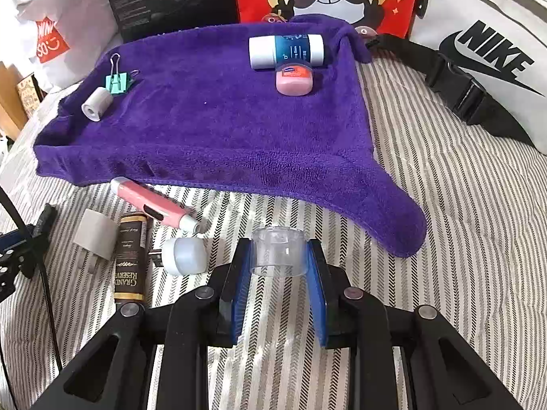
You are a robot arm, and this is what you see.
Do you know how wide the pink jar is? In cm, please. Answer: 3.4
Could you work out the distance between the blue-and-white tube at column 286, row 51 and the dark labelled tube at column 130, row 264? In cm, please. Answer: 22.9
